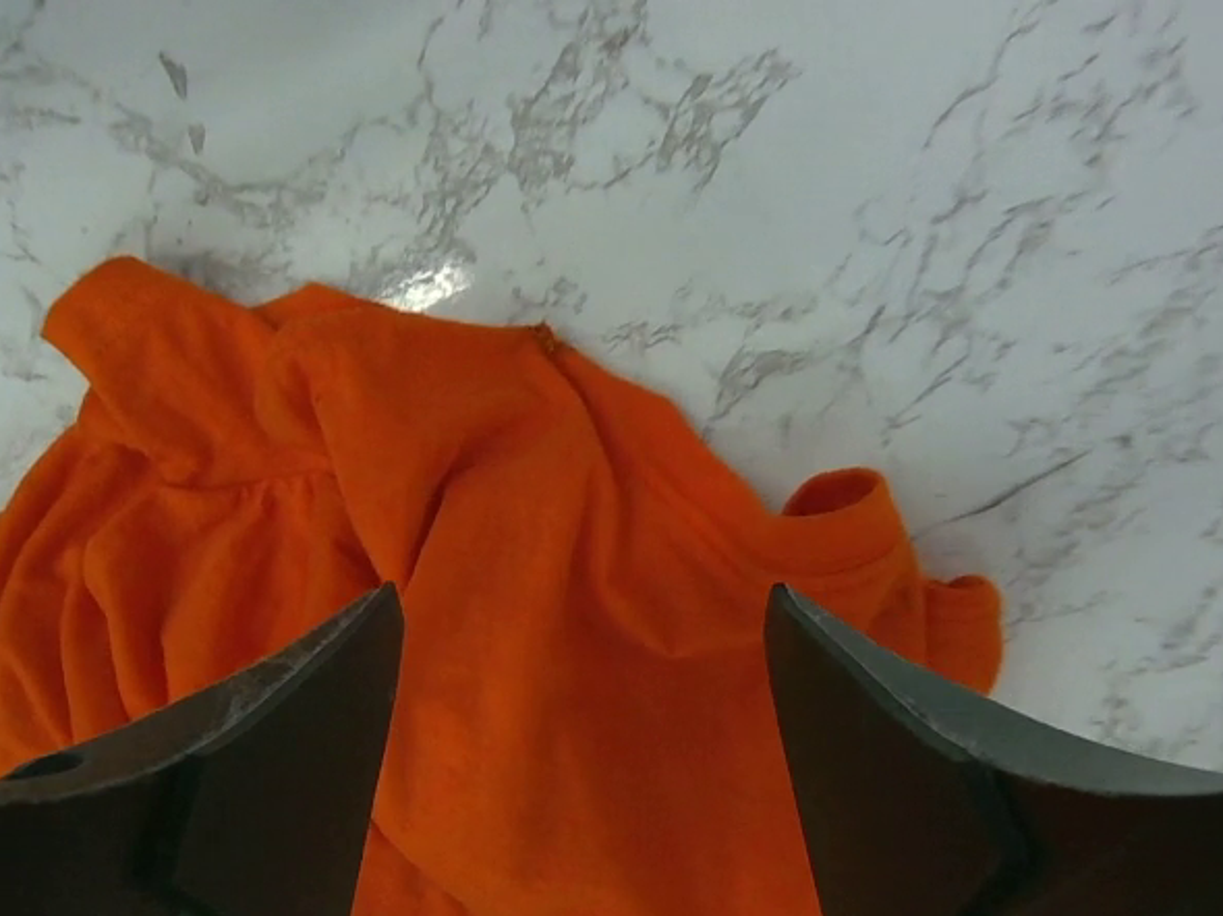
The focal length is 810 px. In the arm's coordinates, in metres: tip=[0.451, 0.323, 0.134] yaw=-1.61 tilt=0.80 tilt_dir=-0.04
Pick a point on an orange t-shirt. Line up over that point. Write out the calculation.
Orange t-shirt: pixel (583, 829)
Where the gripper would land: (583, 551)
Offset right in the picture ~ -0.001 m
Offset up in the picture ~ -0.076 m
Picture right, in the arm's axes = (cos(yaw), sin(yaw)) = (cos(-1.61), sin(-1.61)) = (-0.039, -0.999)
Picture up, in the arm's axes = (-sin(yaw), cos(yaw)) = (0.999, -0.039)
Move = offset right * picture right + offset up * picture up = -0.001 * (-0.039, -0.999) + (-0.076) * (0.999, -0.039) = (-0.076, 0.004) m
Goal = tip + move = (0.451, 0.323) + (-0.076, 0.004) = (0.375, 0.327) m
Distance to move = sqrt((-0.076)**2 + 0.004**2) = 0.076 m
Lined up to begin with (within 0.02 m)? 0.076 >= 0.02, so no
